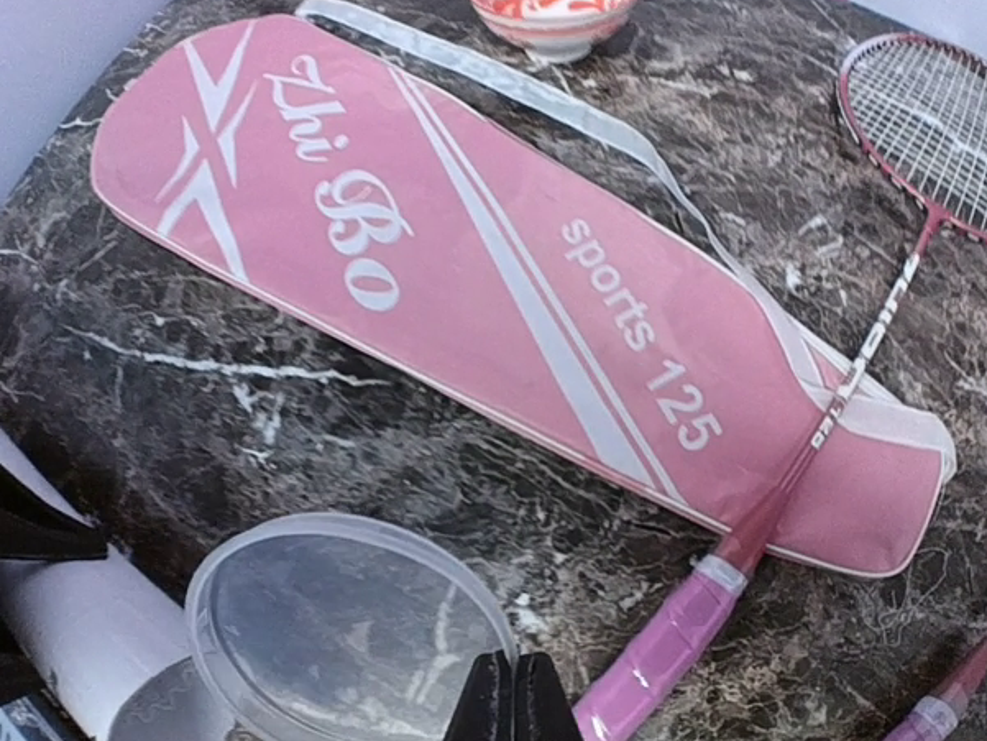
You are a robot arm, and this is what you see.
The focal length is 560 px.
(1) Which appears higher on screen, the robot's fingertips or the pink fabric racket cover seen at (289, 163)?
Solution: the pink fabric racket cover seen at (289, 163)
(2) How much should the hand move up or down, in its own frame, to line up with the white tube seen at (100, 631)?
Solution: 5.2 centimeters down
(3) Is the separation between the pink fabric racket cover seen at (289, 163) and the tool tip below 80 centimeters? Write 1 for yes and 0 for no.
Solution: 1
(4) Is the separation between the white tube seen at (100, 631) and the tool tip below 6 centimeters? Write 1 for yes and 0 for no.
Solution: 0
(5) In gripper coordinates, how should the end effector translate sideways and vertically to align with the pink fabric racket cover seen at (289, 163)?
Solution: 14.9 centimeters to the left, 7.9 centimeters up
